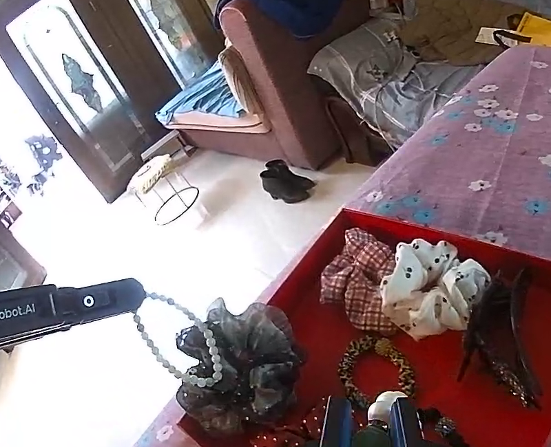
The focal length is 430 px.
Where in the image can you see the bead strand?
[191, 377]

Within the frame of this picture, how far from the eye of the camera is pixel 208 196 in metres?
2.504

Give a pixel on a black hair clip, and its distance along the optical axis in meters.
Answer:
[500,333], 0.231 meters

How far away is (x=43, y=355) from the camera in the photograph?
7.234ft

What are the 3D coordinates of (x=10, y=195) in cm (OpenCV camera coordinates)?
(-240.4, -35.7, 327.6)

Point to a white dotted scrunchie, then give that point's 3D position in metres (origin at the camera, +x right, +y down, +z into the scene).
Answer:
[428,285], at (0.108, 0.043, 0.284)

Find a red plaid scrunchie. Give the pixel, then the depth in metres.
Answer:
[348, 278], 0.321 metres

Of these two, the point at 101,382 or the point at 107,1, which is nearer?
the point at 101,382

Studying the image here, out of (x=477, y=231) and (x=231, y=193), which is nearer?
(x=477, y=231)

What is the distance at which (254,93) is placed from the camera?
1.928 metres

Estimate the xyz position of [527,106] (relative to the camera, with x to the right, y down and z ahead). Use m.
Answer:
(0.307, -0.164, 0.455)

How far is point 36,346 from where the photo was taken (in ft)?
7.633

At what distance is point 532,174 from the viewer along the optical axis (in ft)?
1.202

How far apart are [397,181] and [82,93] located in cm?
334.3

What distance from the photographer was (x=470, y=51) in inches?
54.77

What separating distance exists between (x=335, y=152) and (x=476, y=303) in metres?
1.872

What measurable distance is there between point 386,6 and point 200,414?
2.050 m

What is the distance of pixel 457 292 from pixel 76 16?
361.7 centimetres

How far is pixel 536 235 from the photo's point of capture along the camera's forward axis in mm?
311

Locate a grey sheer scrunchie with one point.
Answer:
[242, 368]

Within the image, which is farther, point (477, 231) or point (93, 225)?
point (93, 225)

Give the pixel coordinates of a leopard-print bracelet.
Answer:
[376, 368]

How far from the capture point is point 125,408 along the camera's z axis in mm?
1548
